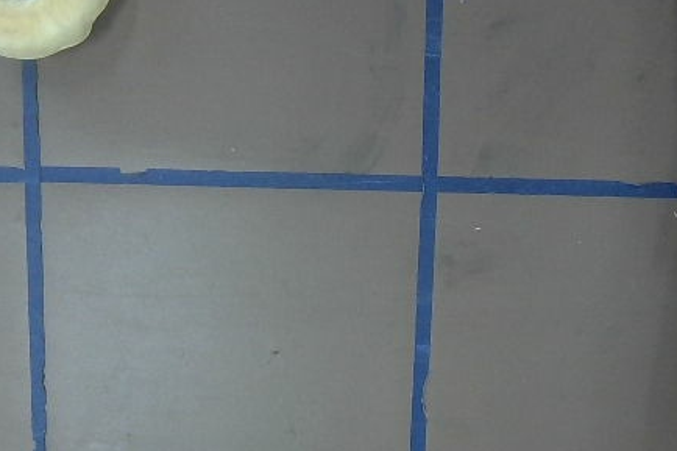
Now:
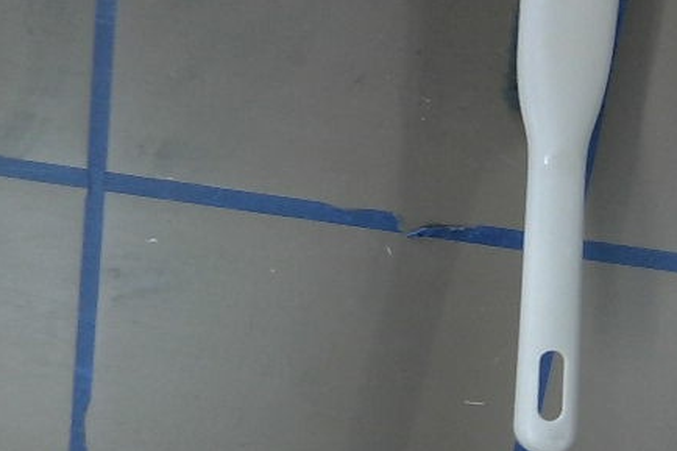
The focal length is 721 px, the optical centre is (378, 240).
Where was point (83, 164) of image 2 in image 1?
[418, 172]
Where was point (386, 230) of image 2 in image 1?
[671, 197]
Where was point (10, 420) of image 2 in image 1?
[358, 400]
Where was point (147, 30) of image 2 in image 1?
[468, 58]
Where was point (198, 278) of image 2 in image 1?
[517, 256]
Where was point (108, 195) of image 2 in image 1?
[440, 196]
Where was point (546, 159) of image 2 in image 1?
out of view
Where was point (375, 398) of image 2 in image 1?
[671, 342]
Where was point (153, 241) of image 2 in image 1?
[478, 229]
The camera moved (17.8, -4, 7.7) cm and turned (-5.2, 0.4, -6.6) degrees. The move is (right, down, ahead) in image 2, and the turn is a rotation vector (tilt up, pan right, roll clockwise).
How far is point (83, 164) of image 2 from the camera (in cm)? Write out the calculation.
Match in image 1: (418, 172)
Lens distortion: small
Corrected for the turn = (418, 172) rotated by (5.2, -0.4, 6.6) degrees = (425, 110)
Shift in x = 425 - 83 = 342 px
Pixels from centre = 425 - 378 = 47 px
Depth = (focal length × move right - pixels from centre × move ahead) / shift = (721 × 17.8 - 47 × 7.7) / 342 = (12833.8 - 361.9) / 342 = 12471.9 / 342 = 36.5 cm
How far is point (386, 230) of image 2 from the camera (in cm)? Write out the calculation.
Match in image 1: (671, 197)
Lens distortion: small
Corrected for the turn = (671, 197) rotated by (5.2, -0.4, 6.6) degrees = (674, 165)
Shift in x = 674 - 386 = 288 px
Pixels from centre = 674 - 378 = 296 px
Depth = (focal length × move right - pixels from centre × move ahead) / shift = (721 × 17.8 - 296 × 7.7) / 288 = (12833.8 - 2279.2) / 288 = 10554.6 / 288 = 36.6 cm
